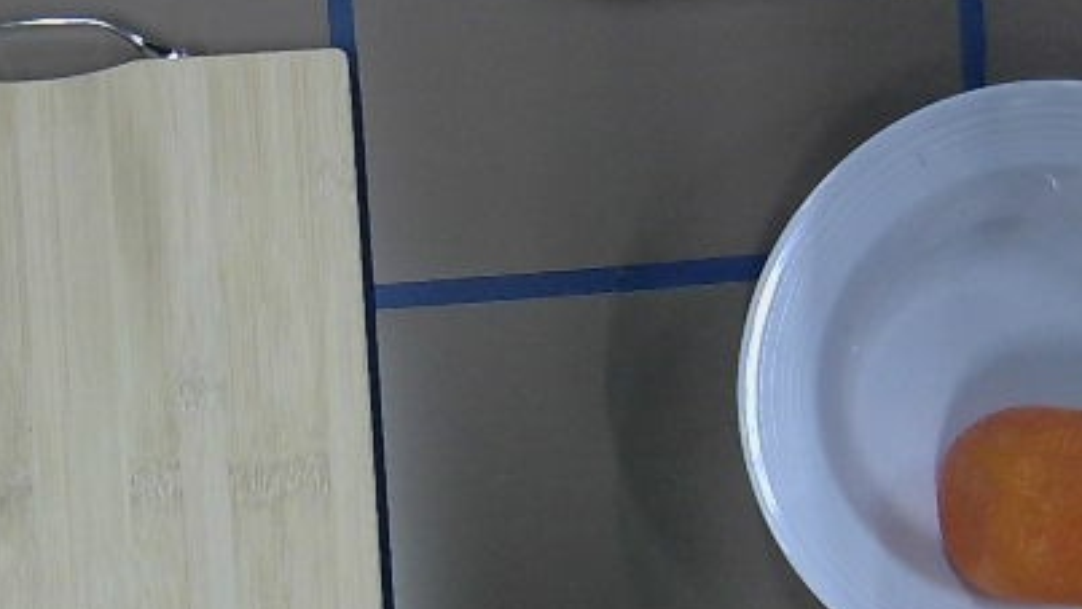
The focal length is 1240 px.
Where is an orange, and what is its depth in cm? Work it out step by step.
Position in the image: (1059, 500)
Edge pixels: (1059, 409), (1059, 602)
Size in pixels = 602 - 409 = 193 px
True size ≈ 6.6 cm
Depth = focal length × true size / size in pixels = 1240 × 6.6 / 193 = 42.4 cm
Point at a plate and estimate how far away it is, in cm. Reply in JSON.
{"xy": [1024, 245], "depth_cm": 46.8}
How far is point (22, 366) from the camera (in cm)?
47.8
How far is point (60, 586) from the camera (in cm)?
48.0
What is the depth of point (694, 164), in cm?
47.9
